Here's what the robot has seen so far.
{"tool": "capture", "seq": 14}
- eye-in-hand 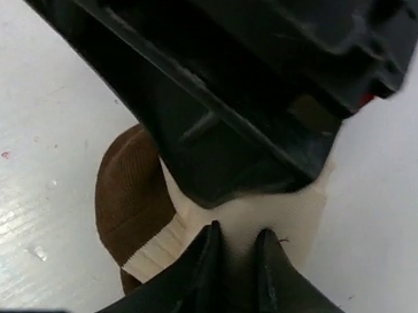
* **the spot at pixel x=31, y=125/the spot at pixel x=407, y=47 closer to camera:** spot at pixel x=407, y=47
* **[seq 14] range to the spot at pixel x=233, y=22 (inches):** 2.9
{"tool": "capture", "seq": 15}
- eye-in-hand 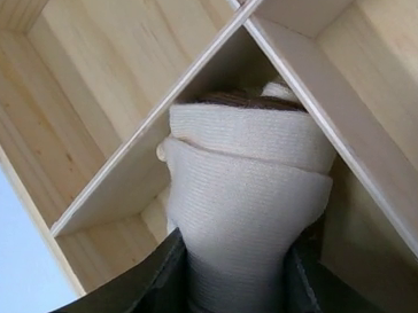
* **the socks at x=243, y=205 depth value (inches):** 4.5
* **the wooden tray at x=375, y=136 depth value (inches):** 5.1
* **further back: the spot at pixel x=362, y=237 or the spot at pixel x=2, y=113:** spot at pixel x=2, y=113
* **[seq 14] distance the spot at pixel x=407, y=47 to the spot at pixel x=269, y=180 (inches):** 1.7
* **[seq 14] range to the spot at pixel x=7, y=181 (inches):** 6.7
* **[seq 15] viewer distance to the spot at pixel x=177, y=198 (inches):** 5.0
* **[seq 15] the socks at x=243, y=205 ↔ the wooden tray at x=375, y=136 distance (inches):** 1.9
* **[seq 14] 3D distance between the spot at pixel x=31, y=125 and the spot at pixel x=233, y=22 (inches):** 4.9
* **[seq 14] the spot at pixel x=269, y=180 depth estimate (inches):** 4.2
